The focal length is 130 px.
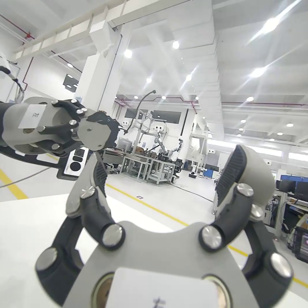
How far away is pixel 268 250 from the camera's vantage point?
0.074 metres

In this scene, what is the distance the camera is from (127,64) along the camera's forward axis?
5.388 meters

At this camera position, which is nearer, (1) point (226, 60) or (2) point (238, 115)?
(1) point (226, 60)

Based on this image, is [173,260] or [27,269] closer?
[173,260]

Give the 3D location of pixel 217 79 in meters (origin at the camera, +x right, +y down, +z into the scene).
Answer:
(2.003, -2.379, 3.780)

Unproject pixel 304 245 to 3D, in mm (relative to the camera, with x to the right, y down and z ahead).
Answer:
(2349, 1422, 1964)

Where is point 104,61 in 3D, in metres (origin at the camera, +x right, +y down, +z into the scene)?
(-1.061, -1.997, 2.731)

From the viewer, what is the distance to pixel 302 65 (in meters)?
3.273

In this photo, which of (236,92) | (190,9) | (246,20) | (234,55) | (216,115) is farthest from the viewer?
(216,115)

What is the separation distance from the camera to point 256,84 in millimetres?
4386

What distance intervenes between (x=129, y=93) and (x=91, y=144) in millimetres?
8044

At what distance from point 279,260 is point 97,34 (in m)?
3.992

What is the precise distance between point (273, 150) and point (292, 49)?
5.280 metres

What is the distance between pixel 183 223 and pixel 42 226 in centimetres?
229.6

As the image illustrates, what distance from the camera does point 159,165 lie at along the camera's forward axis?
4646mm

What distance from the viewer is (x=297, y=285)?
1467mm

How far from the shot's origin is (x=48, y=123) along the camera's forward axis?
0.218m

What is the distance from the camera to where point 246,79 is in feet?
14.049

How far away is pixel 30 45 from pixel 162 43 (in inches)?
231.63

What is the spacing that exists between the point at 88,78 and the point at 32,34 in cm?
600.4

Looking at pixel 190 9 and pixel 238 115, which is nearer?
pixel 190 9

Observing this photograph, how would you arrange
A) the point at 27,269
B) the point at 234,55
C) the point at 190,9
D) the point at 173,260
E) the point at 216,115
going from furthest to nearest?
the point at 216,115 > the point at 234,55 > the point at 190,9 > the point at 27,269 > the point at 173,260

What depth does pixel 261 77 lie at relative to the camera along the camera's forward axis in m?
4.011
